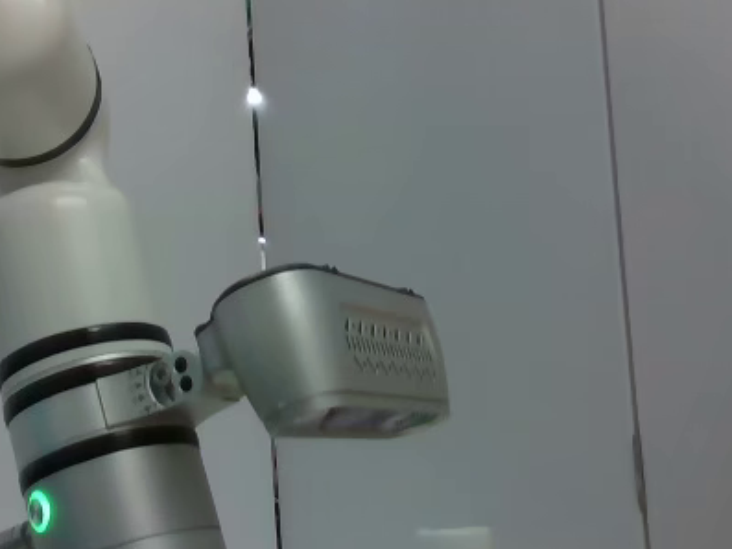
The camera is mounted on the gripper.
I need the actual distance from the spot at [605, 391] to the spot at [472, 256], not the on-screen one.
0.154 metres or so.
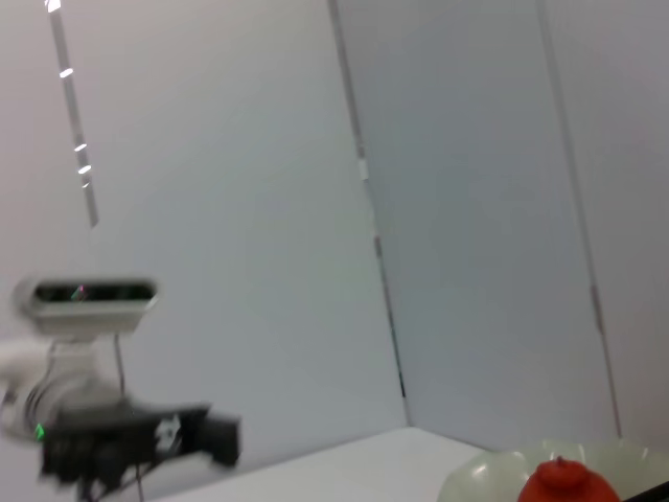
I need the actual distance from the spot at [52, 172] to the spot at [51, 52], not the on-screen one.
0.161 metres or so.
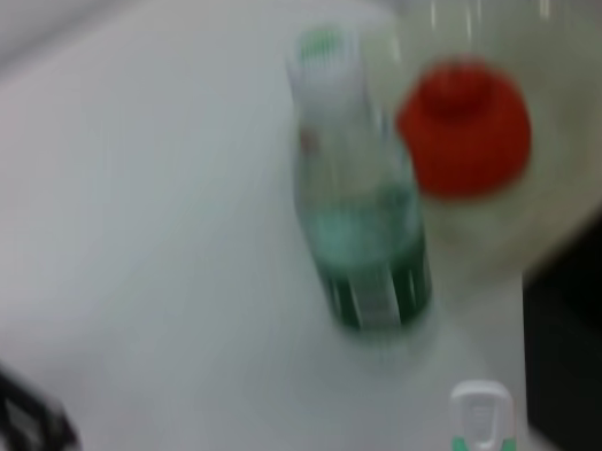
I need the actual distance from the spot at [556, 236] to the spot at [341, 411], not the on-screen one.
0.167 metres or so.
